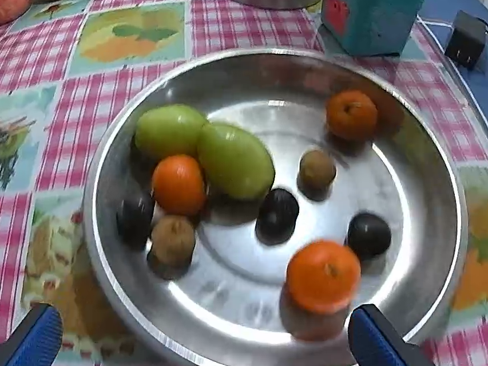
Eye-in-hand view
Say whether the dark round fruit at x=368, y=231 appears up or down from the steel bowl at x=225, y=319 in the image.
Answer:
up
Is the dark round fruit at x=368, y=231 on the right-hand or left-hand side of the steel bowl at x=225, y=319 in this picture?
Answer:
right
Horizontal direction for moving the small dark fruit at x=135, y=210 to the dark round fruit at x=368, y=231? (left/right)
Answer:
right
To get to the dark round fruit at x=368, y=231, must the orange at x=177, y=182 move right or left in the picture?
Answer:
right
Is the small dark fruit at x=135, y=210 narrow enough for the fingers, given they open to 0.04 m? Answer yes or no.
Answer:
yes
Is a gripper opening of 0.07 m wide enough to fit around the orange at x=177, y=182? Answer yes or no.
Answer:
yes
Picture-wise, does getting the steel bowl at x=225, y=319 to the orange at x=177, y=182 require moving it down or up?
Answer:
up
